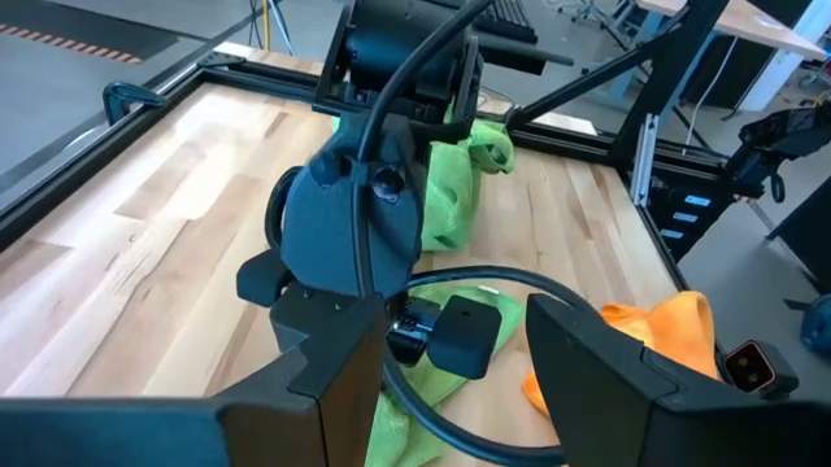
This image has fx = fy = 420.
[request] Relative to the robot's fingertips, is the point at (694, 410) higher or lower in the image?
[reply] lower
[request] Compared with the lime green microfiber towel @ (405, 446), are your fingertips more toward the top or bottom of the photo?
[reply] top
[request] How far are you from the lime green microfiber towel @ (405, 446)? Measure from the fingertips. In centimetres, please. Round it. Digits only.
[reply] 24
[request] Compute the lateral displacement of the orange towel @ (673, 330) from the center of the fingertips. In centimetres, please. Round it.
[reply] 25 right
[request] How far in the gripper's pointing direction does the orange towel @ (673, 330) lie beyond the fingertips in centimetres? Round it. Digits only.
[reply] 27
